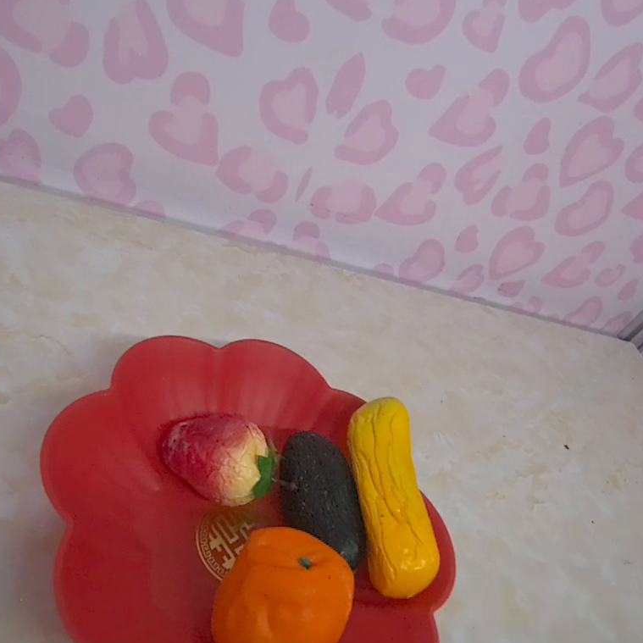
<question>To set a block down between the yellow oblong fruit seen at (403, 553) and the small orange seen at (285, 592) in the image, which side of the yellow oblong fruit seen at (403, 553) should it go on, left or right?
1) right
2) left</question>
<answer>2</answer>
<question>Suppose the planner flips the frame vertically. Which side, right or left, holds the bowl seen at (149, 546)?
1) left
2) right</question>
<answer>1</answer>
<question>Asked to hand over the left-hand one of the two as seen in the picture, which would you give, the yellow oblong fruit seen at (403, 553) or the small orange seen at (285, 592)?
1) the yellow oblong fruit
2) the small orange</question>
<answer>2</answer>
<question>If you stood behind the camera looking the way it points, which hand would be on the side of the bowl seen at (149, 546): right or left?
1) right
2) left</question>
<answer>2</answer>
